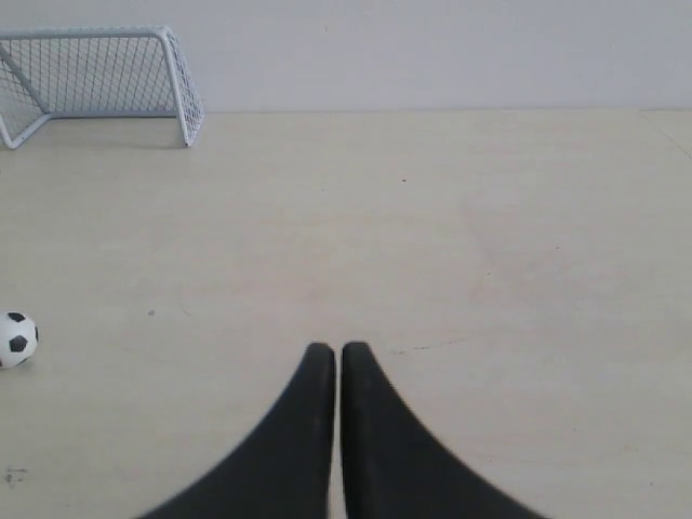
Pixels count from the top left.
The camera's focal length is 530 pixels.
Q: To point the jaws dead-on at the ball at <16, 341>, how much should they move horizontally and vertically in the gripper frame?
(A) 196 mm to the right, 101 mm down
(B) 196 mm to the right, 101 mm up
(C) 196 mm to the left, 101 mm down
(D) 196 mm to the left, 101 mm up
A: (C)
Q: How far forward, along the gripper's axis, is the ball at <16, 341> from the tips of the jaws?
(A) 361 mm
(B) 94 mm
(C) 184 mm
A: (C)
